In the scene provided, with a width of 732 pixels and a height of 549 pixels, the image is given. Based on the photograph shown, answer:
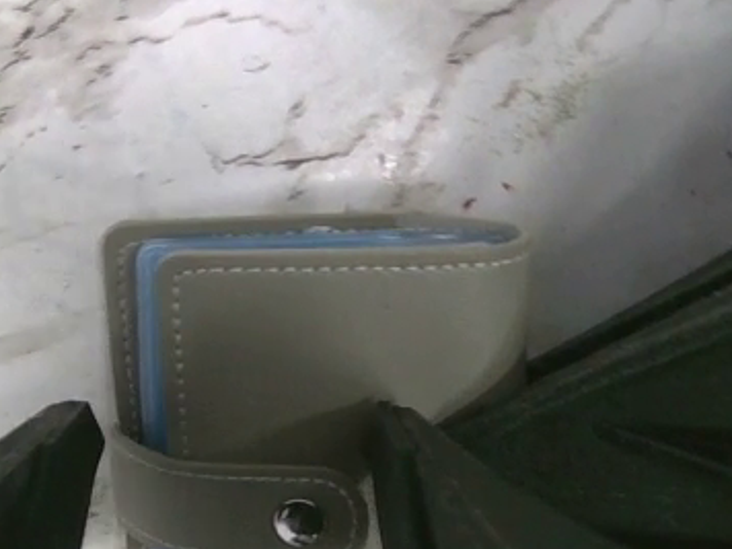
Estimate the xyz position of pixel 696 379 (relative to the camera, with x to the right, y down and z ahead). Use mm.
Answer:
(52, 17, 133)

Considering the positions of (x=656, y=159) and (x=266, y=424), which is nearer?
(x=266, y=424)

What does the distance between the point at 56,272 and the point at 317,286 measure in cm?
5.5

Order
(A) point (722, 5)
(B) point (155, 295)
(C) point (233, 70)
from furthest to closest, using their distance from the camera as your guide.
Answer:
(A) point (722, 5)
(C) point (233, 70)
(B) point (155, 295)

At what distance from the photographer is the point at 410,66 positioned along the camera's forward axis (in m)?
0.161

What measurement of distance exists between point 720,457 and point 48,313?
0.122m

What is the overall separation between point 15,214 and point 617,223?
127 millimetres

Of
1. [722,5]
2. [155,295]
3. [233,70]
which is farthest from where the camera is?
[722,5]

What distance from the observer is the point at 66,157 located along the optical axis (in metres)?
0.146

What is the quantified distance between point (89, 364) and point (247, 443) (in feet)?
0.141

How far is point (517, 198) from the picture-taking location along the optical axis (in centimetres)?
17.7

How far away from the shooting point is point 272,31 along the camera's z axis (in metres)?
0.151

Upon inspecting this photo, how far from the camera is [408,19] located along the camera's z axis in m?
0.158

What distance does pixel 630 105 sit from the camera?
0.178 meters

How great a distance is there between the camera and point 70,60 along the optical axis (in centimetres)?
14.1

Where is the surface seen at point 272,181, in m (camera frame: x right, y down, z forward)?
(-0.019, -0.018, 0.159)

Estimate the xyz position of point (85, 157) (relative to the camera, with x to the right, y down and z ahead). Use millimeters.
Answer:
(-52, -22, 147)

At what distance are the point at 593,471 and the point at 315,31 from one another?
0.094 metres

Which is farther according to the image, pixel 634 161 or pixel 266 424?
pixel 634 161

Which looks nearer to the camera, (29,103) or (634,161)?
(29,103)

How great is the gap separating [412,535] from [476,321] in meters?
0.044

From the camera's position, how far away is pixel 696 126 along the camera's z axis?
18.4 centimetres

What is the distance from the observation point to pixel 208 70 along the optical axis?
14.9 centimetres
